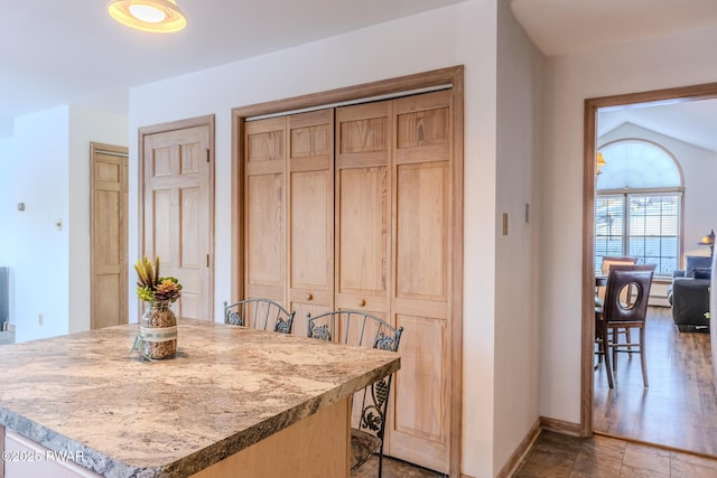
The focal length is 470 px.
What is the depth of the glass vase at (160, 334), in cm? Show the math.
Edges: (157, 301), (157, 360)
Actual size ≈ 19.7 cm
Size in pixels = 360 − 301 = 59 px
Distance from the camera = focal length × actual size / size in pixels = 470 × 19.7 / 59 = 156.9 cm
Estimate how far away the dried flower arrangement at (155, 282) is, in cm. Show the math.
Edges: (136, 286), (182, 286)
Actual size ≈ 15.5 cm
Size in pixels = 182 − 136 = 46 px
Distance from the camera = focal length × actual size / size in pixels = 470 × 15.5 / 46 = 158.4 cm
